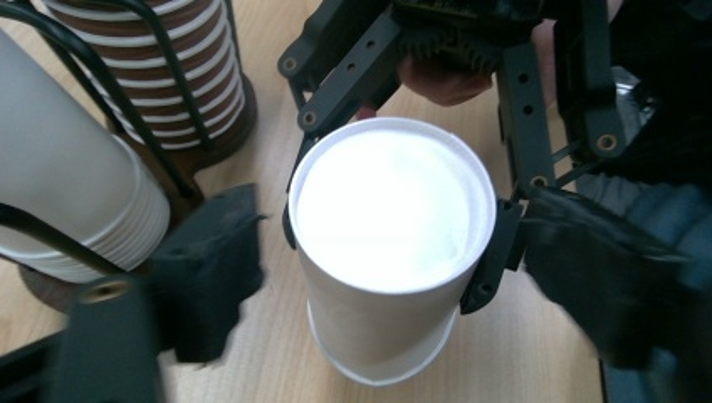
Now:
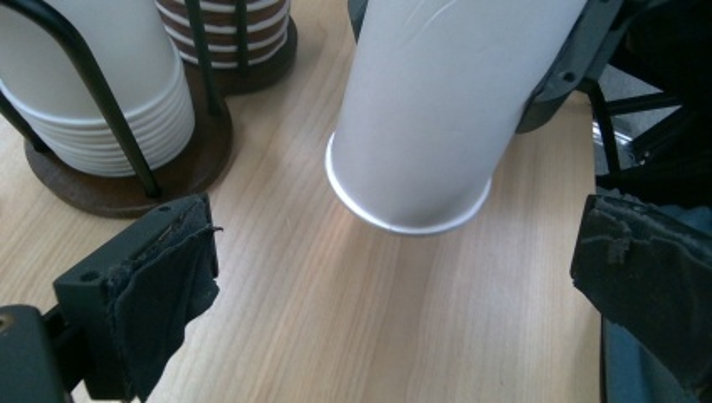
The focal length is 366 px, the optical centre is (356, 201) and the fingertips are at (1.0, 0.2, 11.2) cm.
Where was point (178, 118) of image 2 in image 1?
[150, 218]
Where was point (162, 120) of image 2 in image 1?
[132, 228]
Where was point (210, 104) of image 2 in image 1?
[180, 189]
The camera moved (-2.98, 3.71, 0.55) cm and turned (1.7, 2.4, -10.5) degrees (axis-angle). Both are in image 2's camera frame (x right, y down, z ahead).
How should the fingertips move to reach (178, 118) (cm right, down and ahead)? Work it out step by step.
Same point in image 1: (150, 218)
Lens distortion: small
With the camera's turn undone = (150, 218) rotated by (-1.7, -2.4, 10.5) degrees = (129, 189)
Shift in y = 189 - 118 = 71 px
Pixels from centre = 189 - 201 = -12 px
Depth = (focal length * move down - pixels from centre * move ahead) / shift = (366 * 3.71 - (-12) * 0.55) / 71 = (1357.86 - (-6.6)) / 71 = 1364.46 / 71 = 19.2 cm
Right of the camera = (x - centre x) * depth / focal length = (178 - 356) * 19.2 / 366 = -9.3 cm
Down from the camera = (y - centre y) * depth / focal length = (118 - 201) * 19.2 / 366 = -4.4 cm
Offset = (right, down, depth) - fingertips = (-9.3, -4.4, 19.2) - (1.0, 0.2, 11.2) = (-10.3, -4.6, 8.0) cm
If I closed now, would that point be between the fingertips? no
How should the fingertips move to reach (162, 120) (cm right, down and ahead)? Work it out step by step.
Same point in image 1: (132, 228)
Lens distortion: small
With the camera's turn undone = (132, 228) rotated by (-1.7, -2.4, 10.5) degrees = (108, 196)
Shift in y = 196 - 120 = 76 px
Pixels from centre = 196 - 201 = -5 px
Depth = (focal length * move down - pixels from centre * move ahead) / shift = (366 * 3.71 - (-5) * 0.55) / 76 = (1357.86 - (-2.75)) / 76 = 1360.61 / 76 = 17.9 cm
Right of the camera = (x - centre x) * depth / focal length = (162 - 356) * 17.9 / 366 = -9.5 cm
Down from the camera = (y - centre y) * depth / focal length = (120 - 201) * 17.9 / 366 = -4.0 cm
Offset = (right, down, depth) - fingertips = (-9.5, -4.0, 17.9) - (1.0, 0.2, 11.2) = (-10.5, -4.2, 6.7) cm
If I closed now, would that point be between the fingertips? no
